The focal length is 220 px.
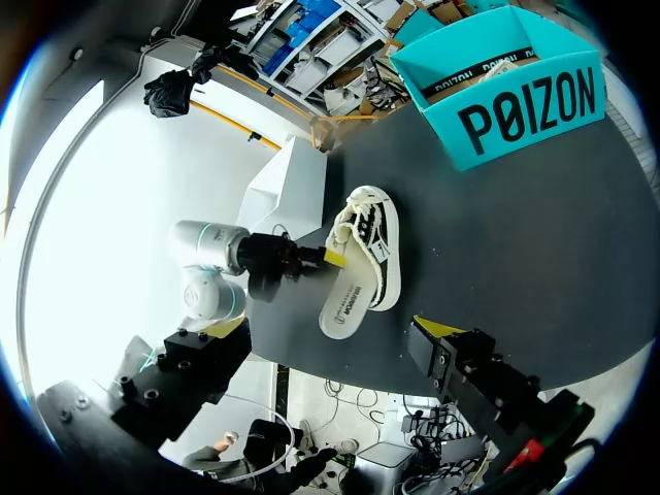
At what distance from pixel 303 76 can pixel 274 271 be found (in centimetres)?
218.4

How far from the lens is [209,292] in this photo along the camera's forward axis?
0.364 meters

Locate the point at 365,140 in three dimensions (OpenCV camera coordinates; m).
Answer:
(0.102, -0.310, 0.585)

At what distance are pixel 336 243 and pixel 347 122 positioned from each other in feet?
7.230

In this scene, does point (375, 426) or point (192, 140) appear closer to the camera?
point (375, 426)

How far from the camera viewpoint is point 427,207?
0.369 m

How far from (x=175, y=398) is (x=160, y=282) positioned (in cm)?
165.4

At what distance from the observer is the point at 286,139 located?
223.4 centimetres

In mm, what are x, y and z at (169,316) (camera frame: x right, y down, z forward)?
(-1157, 506, 1181)

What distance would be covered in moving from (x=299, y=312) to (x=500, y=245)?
485 millimetres

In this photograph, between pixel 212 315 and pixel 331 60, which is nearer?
pixel 212 315

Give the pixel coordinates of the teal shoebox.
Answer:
[516, 102]

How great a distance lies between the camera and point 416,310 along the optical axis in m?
0.323

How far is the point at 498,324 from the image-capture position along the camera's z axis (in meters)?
0.216

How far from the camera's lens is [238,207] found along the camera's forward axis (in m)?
1.751

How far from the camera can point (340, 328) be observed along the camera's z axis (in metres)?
0.300

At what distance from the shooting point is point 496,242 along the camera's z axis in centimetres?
25.3
